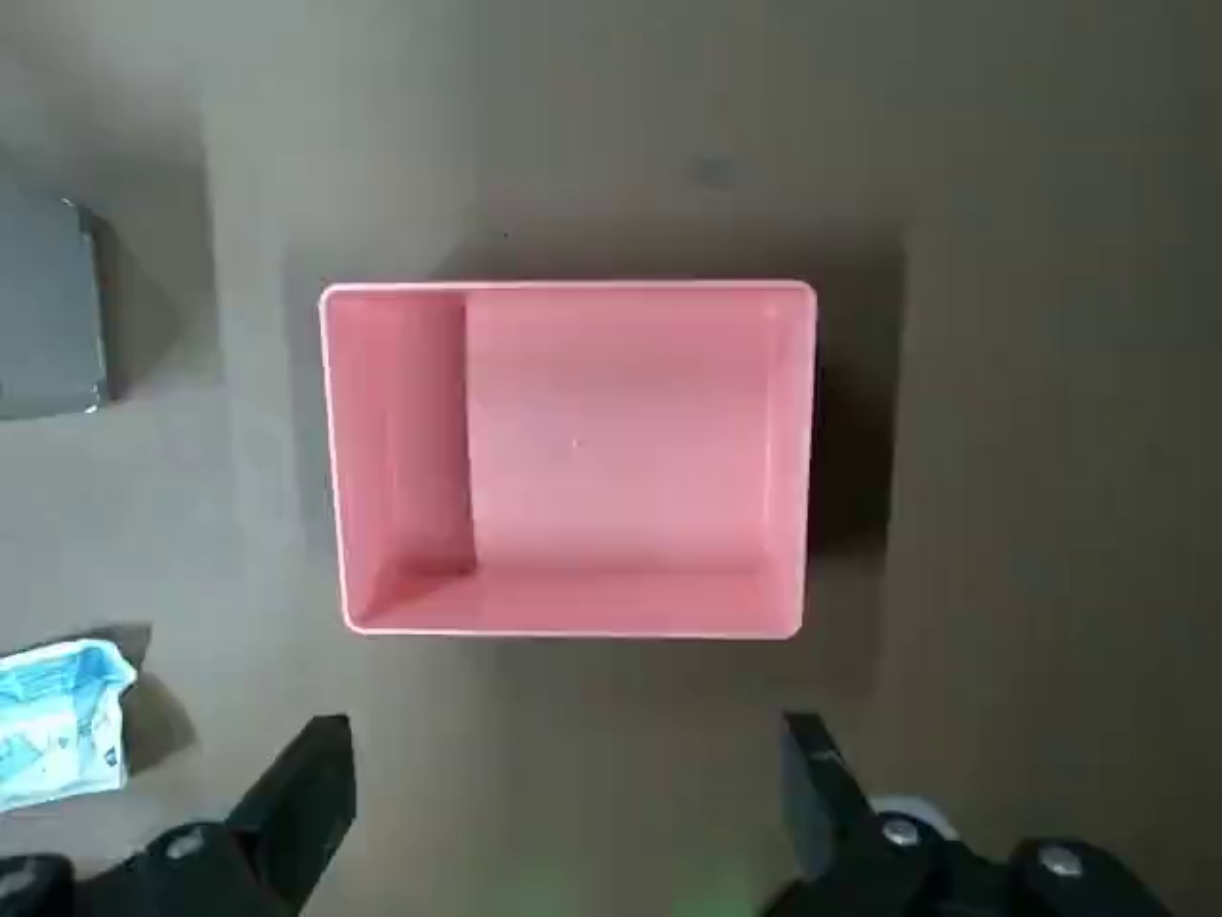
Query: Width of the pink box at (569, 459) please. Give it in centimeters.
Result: 32.2 cm.
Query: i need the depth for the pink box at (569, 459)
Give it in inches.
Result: 23.2 in.
